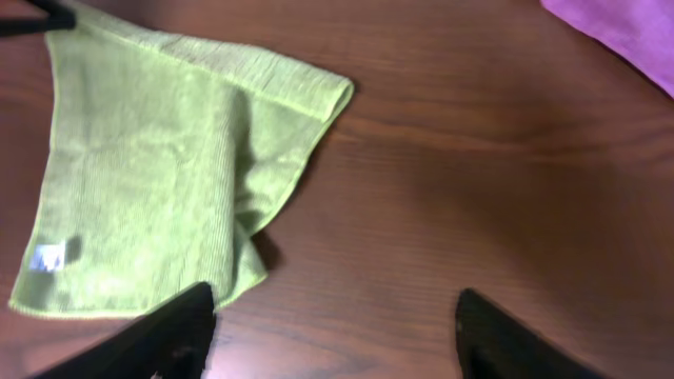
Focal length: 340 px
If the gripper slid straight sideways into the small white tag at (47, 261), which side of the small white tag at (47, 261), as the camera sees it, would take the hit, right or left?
right
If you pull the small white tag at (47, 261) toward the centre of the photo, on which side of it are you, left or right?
right
